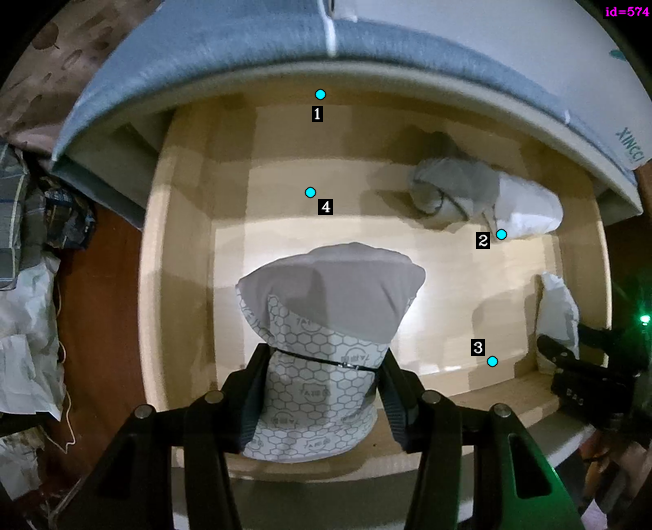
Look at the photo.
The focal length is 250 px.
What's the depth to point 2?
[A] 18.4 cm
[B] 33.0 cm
A
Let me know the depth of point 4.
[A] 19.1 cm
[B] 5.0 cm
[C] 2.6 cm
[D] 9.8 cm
A
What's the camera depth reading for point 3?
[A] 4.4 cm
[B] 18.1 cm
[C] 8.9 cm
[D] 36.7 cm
B
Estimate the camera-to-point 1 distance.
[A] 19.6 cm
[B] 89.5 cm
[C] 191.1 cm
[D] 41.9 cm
A
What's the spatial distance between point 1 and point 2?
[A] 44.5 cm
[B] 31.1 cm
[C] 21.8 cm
C
